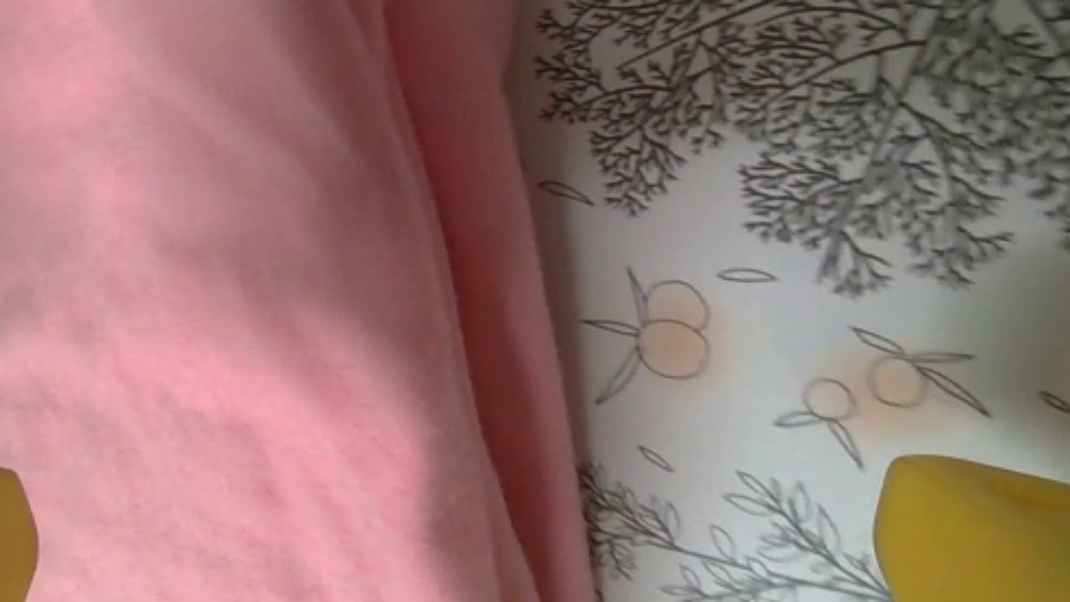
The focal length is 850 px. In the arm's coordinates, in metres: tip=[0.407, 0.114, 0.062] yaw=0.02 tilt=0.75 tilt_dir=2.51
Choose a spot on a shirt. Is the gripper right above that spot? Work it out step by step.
Shirt: pixel (201, 268)
Going straight down, the gripper lands at: (634, 403)
Gap right in the picture: about -0.053 m
Gap up in the picture: about 0.022 m
Picture right, in the arm's axes = (cos(yaw), sin(yaw)) = (cos(0.02), sin(0.02)) = (1.000, 0.020)
Picture up, in the arm's axes = (-sin(yaw), cos(yaw)) = (-0.020, 1.000)
Move = gap right * picture right + gap up * picture up = -0.053 * (1.000, 0.020) + 0.022 * (-0.020, 1.000) = (-0.053, 0.021) m
Target = tip + move = (0.407, 0.114) + (-0.053, 0.021) = (0.354, 0.135) m
Distance to move = sqrt((-0.053)^2 + 0.021^2) = 0.057 m
Lined up (within 0.02 m)? 0.057 >= 0.02, so no
